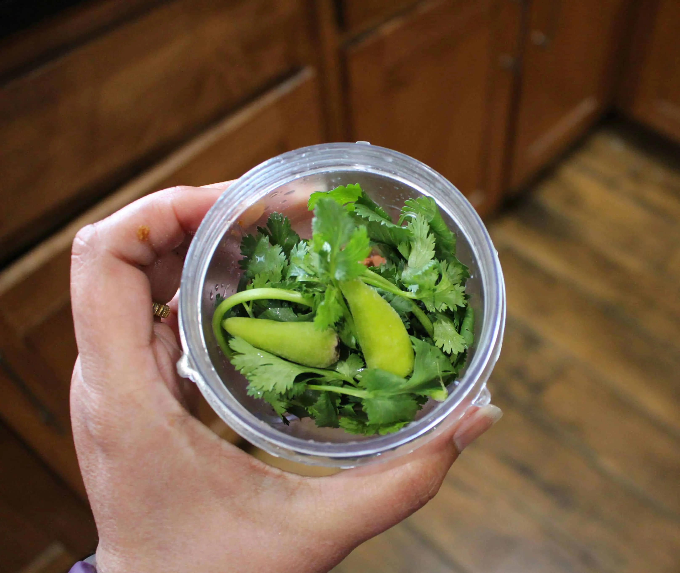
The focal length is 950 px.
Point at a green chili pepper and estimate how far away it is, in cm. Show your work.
Location: (287, 340)
Edges: (222, 323), (337, 352)
Apparent size = sqrt((337 - 222)**2 + (352 - 323)**2) = 119 px
Physical size ~ 3.5 cm
Depth = focal length * physical size / apparent size = 950 * 3.5 / 119 = 27.9 cm
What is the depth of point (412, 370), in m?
0.276
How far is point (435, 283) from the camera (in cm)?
28.4
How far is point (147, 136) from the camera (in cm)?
37.4
